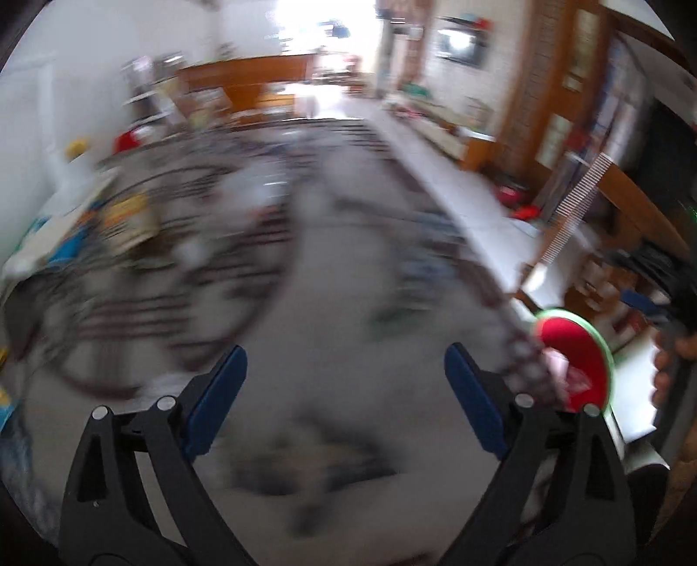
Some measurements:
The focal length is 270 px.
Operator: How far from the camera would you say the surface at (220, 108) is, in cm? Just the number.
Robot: 58.3
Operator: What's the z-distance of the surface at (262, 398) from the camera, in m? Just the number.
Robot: 0.190
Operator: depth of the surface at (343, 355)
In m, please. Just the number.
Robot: 0.224
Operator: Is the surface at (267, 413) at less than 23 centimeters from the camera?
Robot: Yes.
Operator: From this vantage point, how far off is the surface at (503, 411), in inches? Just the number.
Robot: 2.6
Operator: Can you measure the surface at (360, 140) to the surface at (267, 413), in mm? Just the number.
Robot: 562
